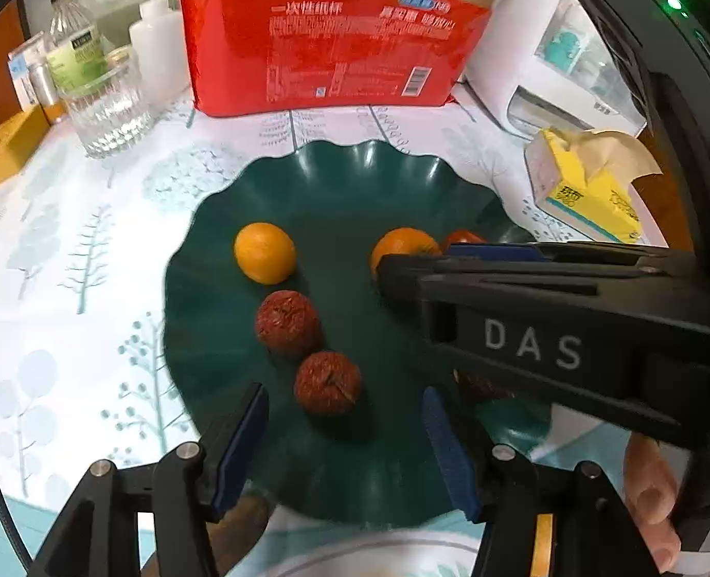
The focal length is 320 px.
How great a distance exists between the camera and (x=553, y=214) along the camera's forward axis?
26.5 cm

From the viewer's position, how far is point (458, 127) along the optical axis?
0.307 m

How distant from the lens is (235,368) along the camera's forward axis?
144mm

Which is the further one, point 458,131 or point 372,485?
point 458,131

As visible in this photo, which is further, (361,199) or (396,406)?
(361,199)

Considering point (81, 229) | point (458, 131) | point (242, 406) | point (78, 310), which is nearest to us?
point (242, 406)

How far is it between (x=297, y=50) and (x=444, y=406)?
271 millimetres

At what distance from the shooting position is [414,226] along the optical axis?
0.212 m

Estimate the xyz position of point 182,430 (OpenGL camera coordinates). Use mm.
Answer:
(-89, -73, -134)

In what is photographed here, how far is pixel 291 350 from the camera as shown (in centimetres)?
14.4

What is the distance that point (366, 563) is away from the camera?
118 millimetres

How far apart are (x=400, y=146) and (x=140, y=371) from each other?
0.269 meters

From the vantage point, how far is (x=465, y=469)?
0.071m

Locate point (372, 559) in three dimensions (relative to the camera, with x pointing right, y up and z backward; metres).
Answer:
(0.011, -0.140, -0.119)

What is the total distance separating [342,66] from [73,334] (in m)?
0.299

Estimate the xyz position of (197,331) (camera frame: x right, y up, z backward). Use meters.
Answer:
(-0.078, -0.021, -0.142)

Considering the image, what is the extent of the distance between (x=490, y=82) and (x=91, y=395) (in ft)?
1.586

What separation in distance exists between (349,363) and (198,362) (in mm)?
72

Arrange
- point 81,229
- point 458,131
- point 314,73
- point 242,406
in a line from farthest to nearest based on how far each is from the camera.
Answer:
1. point 458,131
2. point 314,73
3. point 81,229
4. point 242,406

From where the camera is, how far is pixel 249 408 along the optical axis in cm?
9.4

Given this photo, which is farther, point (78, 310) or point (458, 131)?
point (458, 131)

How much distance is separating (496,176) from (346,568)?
33.3cm

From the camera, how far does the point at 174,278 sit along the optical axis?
145 mm
